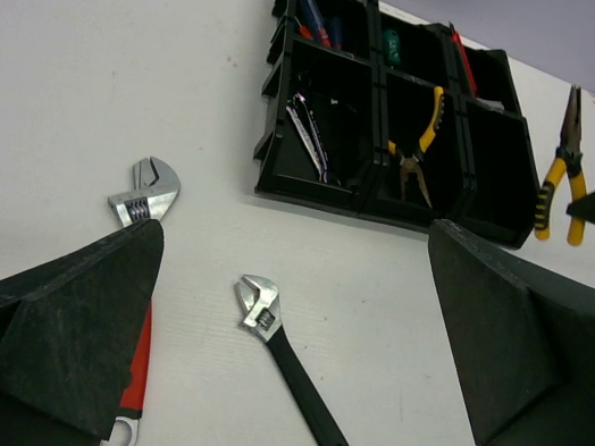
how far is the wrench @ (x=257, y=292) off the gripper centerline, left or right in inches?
Estimate: 1.9 inches to the left.
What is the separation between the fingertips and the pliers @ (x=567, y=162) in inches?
My estimate: 15.4 inches.
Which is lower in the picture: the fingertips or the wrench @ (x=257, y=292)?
The wrench @ (x=257, y=292) is lower in the picture.
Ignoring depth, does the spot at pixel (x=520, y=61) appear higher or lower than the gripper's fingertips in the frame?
In the frame, the spot at pixel (x=520, y=61) appears higher than the gripper's fingertips.
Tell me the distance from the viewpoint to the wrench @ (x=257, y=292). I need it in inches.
Close to 16.9 inches.
